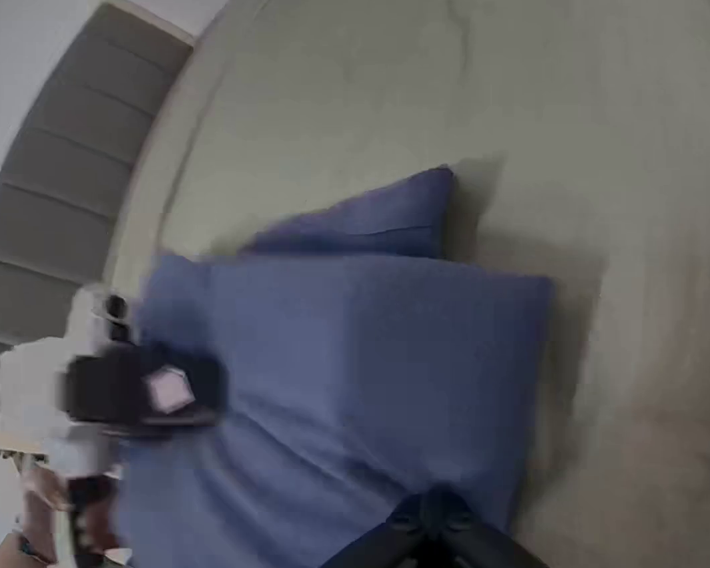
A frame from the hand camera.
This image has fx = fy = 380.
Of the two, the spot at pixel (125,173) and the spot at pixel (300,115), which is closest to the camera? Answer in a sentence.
Of the spot at pixel (125,173) and the spot at pixel (300,115), the lower depth value goes to the spot at pixel (300,115).
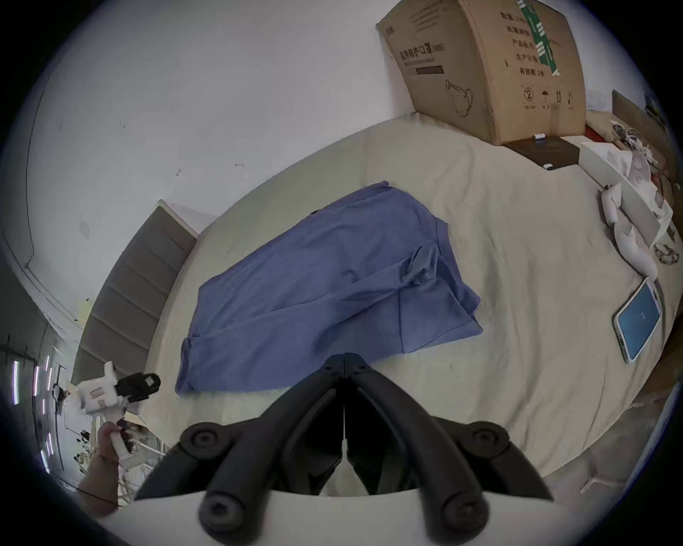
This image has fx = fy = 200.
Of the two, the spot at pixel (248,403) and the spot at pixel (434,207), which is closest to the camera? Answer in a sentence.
Of the spot at pixel (248,403) and the spot at pixel (434,207), the lower depth value goes to the spot at pixel (248,403).
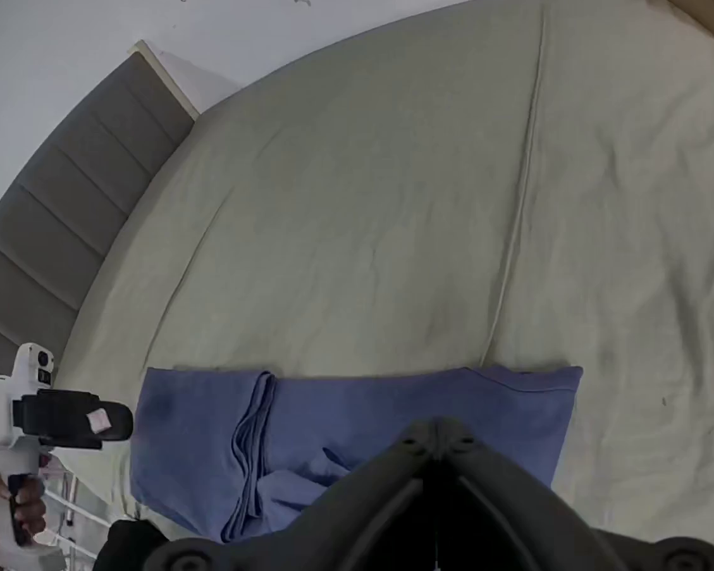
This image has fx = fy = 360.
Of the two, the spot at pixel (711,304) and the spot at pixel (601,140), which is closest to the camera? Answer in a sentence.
Of the spot at pixel (711,304) and the spot at pixel (601,140), the lower depth value goes to the spot at pixel (711,304).
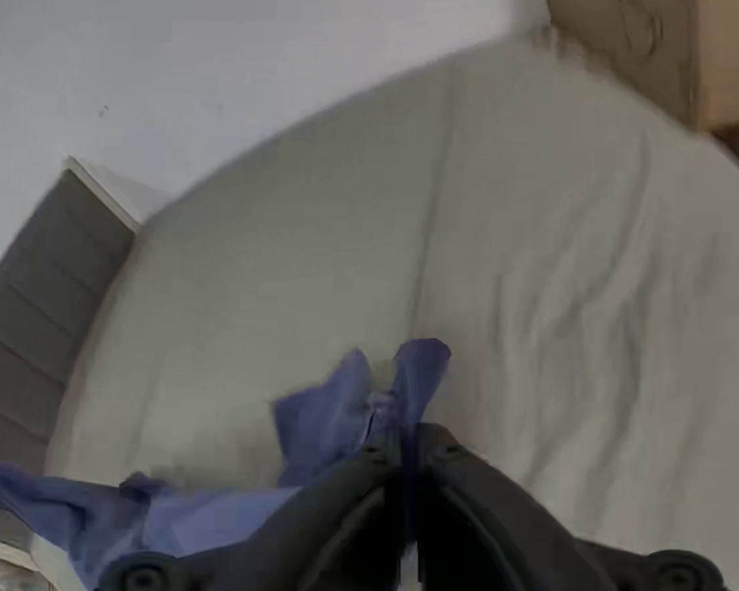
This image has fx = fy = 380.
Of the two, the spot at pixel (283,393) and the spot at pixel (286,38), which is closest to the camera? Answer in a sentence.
Of the spot at pixel (283,393) and the spot at pixel (286,38), the lower depth value goes to the spot at pixel (283,393).
